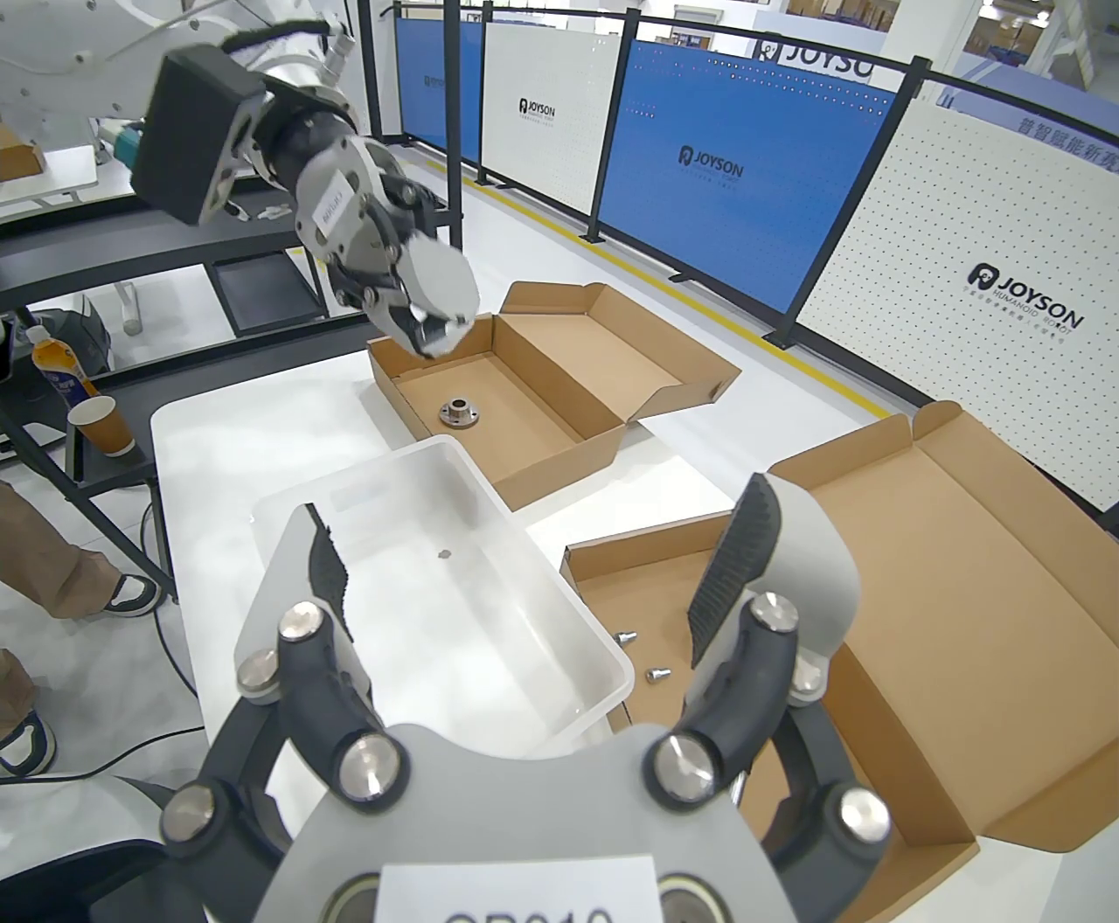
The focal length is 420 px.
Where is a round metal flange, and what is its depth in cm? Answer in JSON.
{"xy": [460, 414], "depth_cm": 56.5}
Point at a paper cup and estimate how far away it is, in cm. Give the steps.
Position in the image: (99, 418)
Endpoints: (86, 399), (114, 457)
Span in pixels = √((114 - 86)² + (457 - 399)²) = 64 px
Physical span ≈ 11.0 cm
Distance = focal length · physical span / span in pixels = 420 · 11.0 / 64 = 72.2 cm
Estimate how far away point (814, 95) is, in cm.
149.8
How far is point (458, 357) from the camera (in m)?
0.679
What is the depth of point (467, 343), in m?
0.675
